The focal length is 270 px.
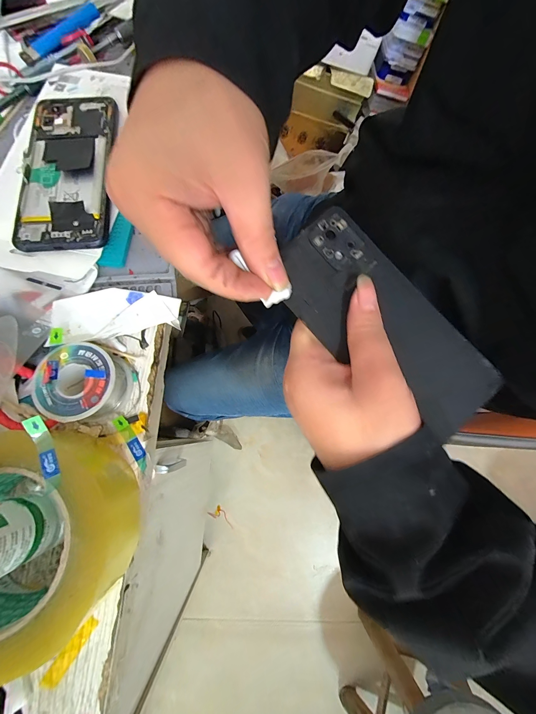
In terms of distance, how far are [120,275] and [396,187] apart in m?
0.263

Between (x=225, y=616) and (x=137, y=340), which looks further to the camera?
(x=225, y=616)

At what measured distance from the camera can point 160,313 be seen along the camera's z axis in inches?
8.87

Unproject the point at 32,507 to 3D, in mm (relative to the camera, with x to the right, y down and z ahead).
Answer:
(-140, 90, 163)

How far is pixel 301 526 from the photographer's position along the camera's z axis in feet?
2.791

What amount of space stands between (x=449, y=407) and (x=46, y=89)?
465 mm

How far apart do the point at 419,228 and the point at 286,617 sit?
1.070 meters

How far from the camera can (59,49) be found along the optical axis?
28.5cm

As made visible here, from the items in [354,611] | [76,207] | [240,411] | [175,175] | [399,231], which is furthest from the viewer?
[354,611]

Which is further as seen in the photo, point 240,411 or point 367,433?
point 240,411

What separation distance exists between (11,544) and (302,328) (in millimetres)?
194

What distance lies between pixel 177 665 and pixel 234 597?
26.0 centimetres

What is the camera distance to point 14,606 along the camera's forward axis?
0.539 feet

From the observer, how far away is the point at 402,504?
0.130 m

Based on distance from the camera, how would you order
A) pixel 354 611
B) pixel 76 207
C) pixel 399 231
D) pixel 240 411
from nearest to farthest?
pixel 76 207
pixel 399 231
pixel 240 411
pixel 354 611

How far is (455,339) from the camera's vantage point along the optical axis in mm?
177

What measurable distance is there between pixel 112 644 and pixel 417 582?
0.644 feet

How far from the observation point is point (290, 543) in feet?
2.788

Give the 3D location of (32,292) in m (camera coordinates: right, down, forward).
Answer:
(-0.185, -0.051, 0.215)

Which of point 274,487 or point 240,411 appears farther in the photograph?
point 274,487

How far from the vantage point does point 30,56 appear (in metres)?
0.277

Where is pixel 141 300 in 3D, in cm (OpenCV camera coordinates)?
(-10.4, -4.7, 22.5)

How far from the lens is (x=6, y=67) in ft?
0.893
